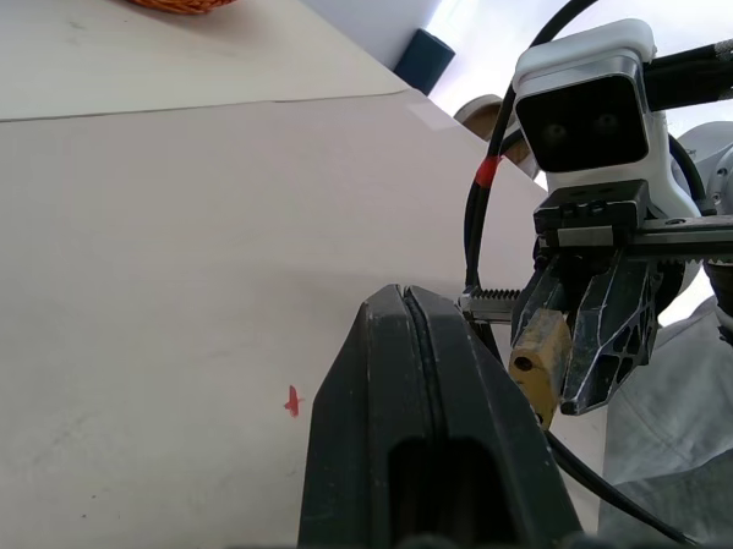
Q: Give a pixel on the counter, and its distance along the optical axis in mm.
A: <156, 290>, 219 mm
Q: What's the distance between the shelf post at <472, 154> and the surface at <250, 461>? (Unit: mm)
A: not in the image
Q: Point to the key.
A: not in frame
